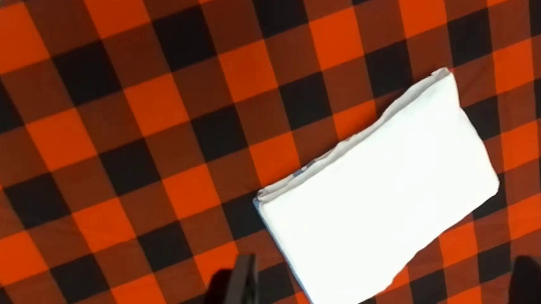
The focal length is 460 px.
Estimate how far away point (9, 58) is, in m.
0.348
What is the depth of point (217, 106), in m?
0.391
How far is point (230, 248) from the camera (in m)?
0.438
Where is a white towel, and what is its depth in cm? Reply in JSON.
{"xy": [360, 209], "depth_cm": 44.2}
